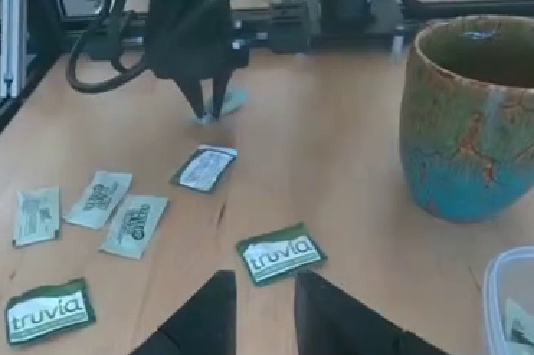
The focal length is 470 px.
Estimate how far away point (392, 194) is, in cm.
35.0
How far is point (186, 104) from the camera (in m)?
0.47
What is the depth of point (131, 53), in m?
0.58
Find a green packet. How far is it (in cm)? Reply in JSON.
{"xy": [278, 252], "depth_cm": 31.3}
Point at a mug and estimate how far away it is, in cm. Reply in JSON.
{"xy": [505, 71], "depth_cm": 30.2}
